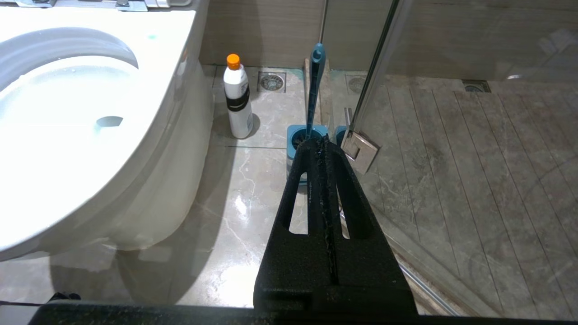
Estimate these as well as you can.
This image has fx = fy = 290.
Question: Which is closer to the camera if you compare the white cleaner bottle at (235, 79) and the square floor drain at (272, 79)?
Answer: the white cleaner bottle

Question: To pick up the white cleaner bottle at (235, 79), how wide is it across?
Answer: 5.6 centimeters

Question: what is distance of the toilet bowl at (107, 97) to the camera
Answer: 61.6 centimeters

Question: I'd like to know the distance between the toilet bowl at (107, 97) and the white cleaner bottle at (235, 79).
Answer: 27.6 centimeters

